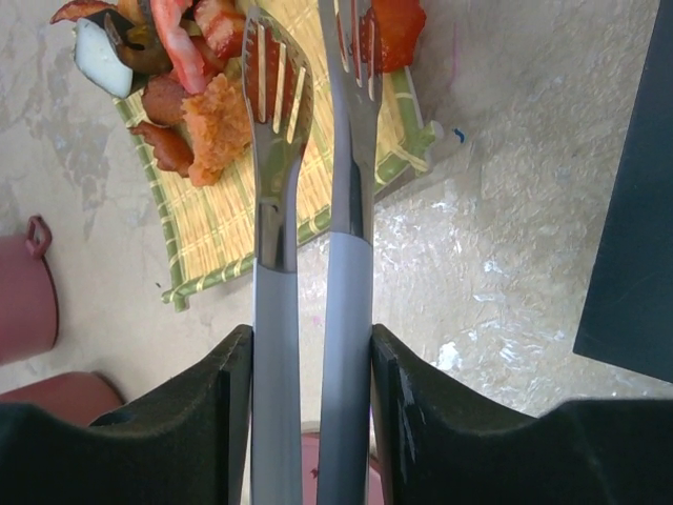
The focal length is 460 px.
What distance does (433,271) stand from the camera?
0.229 m

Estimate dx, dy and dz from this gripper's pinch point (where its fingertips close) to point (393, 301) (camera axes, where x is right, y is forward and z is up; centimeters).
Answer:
(3.8, 9.7, 0.2)

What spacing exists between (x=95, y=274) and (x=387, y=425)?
405 mm

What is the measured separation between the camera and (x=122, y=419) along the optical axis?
7.1 cm

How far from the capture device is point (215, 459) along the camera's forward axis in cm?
8.3

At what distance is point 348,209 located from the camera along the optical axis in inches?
5.16

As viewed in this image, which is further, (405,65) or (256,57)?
(405,65)

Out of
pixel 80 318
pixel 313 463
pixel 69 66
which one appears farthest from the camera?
pixel 80 318

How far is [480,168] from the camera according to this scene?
20.8 cm

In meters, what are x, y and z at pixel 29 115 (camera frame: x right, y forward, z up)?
(-0.318, 0.458, 0.142)

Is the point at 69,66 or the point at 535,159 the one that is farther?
the point at 69,66

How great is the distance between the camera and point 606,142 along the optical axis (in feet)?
0.589

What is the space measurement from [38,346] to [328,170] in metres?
0.435

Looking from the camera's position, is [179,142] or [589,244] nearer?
[589,244]

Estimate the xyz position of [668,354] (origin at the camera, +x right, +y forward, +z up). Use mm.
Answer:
(112, 157, -34)

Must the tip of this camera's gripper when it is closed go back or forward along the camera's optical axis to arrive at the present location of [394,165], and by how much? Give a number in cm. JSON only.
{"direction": "forward", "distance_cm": 5.7}

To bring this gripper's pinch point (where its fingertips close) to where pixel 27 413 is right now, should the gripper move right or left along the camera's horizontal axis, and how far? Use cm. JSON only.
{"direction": "left", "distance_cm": 1.6}

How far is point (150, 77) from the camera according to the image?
0.977 feet

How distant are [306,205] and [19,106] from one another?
1.327ft

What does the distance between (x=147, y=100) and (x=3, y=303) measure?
0.294m

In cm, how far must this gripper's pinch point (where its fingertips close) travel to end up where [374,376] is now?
2.7

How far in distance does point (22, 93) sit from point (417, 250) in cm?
46.2

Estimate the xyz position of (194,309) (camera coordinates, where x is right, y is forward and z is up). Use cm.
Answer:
(-11.0, 34.7, -4.4)

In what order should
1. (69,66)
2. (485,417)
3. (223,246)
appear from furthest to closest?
(69,66)
(223,246)
(485,417)

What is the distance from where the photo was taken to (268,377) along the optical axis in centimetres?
12.5

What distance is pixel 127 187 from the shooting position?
37.4 centimetres

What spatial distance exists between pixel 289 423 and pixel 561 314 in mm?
133
